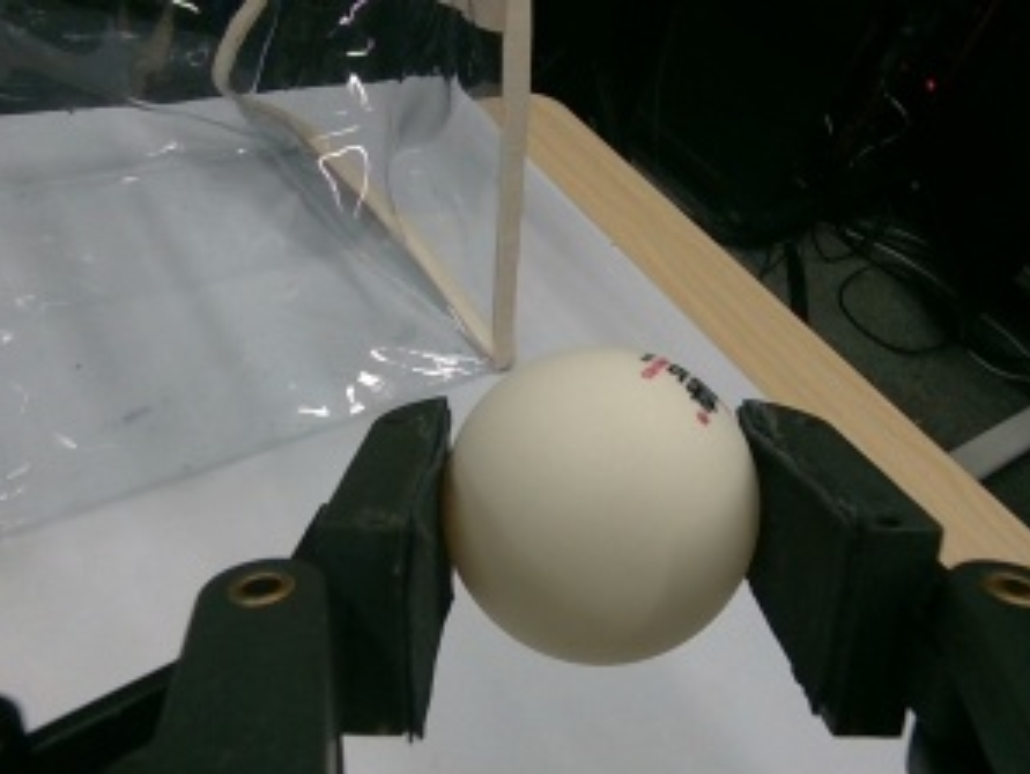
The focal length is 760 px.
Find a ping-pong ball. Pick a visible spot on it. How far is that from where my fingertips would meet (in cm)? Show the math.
Where the fingertips would meet: pixel (592, 459), depth ≈ 11.2 cm
Ping-pong ball: pixel (601, 480), depth ≈ 8.3 cm
Forward = object depth − fingertip depth = 8.3 − 11.2 = -2.9 cm
Right of the fingertips ≈ -0.1 cm
Down from the fingertips ≈ 0.1 cm
Distance = √(forward² + right² + down²) = √((-2.9)² + (-0.1)² + 0.1²) = 2.9 cm
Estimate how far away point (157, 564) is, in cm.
26.3
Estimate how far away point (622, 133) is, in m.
1.513
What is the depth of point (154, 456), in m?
0.291
